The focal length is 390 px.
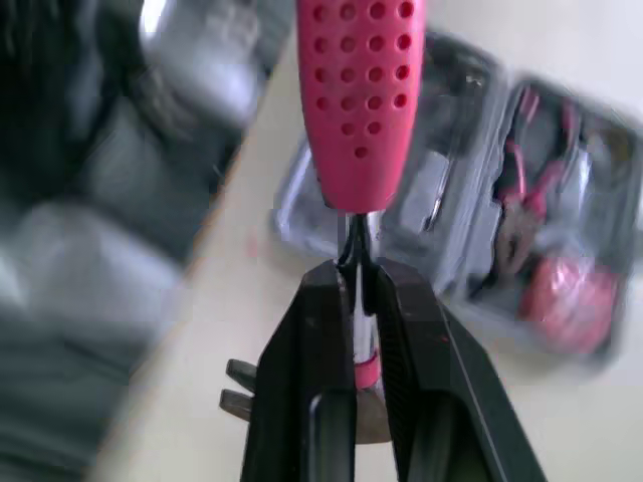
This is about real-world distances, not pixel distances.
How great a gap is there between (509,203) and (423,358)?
220 mm

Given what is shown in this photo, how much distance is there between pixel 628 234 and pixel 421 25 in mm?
273

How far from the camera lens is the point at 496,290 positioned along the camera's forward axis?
244 mm

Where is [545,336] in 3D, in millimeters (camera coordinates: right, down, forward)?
(136, 59, 244)

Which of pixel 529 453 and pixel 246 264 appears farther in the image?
pixel 246 264

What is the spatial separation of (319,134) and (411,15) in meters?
0.03

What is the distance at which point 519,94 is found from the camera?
0.27 meters

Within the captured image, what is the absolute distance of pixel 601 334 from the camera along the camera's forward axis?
0.25 metres

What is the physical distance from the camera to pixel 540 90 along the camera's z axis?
27.2 centimetres

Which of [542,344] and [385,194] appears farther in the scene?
[542,344]

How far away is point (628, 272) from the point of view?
26.2 centimetres

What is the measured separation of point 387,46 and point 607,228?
0.26 metres

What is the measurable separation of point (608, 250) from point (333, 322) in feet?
0.87

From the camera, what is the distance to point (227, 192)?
0.843 feet

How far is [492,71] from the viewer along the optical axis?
9.88 inches

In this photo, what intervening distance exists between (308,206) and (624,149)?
0.22 metres

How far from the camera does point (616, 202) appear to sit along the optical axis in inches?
10.39

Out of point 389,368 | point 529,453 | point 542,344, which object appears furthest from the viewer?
point 542,344

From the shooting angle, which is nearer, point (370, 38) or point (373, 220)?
point (370, 38)

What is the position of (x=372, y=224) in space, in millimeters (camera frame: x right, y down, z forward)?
(11, -4, 93)

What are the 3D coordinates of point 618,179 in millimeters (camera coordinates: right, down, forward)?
(199, -43, 267)

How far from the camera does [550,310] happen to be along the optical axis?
24.2 cm

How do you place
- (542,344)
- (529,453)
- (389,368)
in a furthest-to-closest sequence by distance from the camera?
(542,344) > (389,368) > (529,453)
